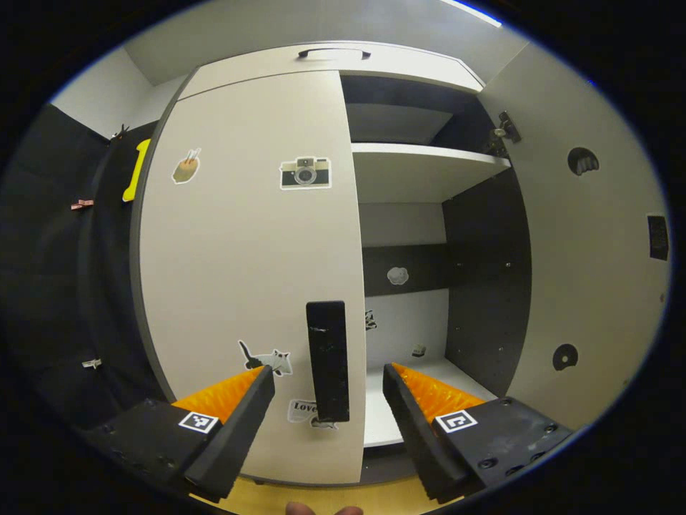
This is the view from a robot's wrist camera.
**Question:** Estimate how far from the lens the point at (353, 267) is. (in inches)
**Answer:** About 8.4 in

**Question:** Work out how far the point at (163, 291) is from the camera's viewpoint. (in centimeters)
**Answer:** About 19.8 cm

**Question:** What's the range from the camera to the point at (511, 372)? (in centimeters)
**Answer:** About 25.6 cm

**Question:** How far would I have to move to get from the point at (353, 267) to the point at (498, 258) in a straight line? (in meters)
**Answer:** About 0.284 m

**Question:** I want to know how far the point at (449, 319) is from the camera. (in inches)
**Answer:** About 21.0 in

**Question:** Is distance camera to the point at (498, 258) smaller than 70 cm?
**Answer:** Yes

